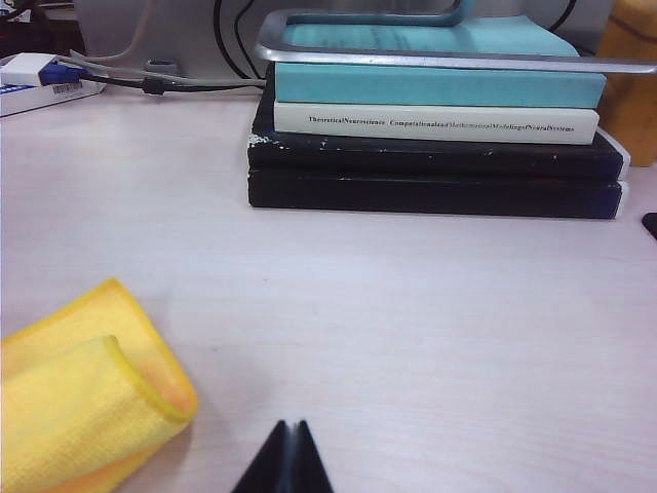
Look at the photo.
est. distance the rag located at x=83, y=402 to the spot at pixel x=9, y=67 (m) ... 0.471
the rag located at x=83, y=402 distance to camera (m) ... 0.179
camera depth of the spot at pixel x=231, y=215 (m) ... 0.359
